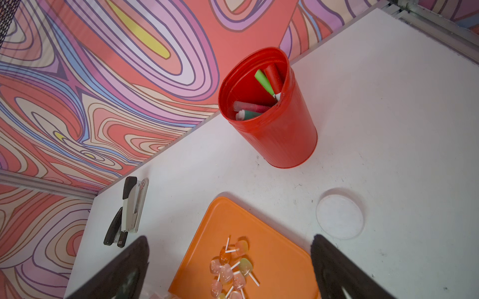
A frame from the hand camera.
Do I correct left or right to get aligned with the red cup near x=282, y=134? right
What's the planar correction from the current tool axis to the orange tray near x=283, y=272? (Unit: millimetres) 74 to the right / 170 down
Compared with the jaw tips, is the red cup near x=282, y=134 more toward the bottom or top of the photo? top
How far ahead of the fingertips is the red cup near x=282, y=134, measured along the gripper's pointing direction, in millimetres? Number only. 144
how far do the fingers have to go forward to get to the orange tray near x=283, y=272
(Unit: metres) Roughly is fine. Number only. 0.08
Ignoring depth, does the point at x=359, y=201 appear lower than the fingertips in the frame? no
